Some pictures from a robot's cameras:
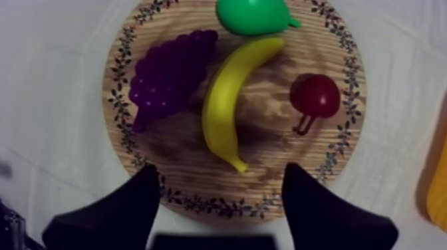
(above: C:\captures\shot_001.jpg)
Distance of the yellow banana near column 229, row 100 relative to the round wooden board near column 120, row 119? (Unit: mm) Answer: 132
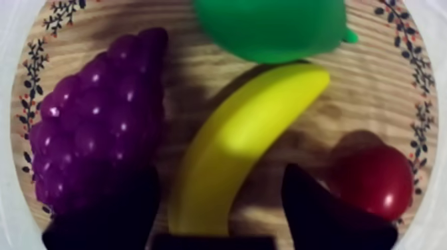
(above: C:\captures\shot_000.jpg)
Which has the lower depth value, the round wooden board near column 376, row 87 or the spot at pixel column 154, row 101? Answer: spot at pixel column 154, row 101
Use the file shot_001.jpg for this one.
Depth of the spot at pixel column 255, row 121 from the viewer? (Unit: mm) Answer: 284
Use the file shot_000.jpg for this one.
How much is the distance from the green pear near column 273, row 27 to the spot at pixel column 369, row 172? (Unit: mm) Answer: 87
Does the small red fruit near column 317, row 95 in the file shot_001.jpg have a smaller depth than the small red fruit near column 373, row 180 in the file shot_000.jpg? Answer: no
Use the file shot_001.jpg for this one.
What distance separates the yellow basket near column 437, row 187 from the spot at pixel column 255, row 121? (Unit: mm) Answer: 275
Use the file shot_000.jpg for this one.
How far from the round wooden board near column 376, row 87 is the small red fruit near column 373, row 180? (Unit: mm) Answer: 60
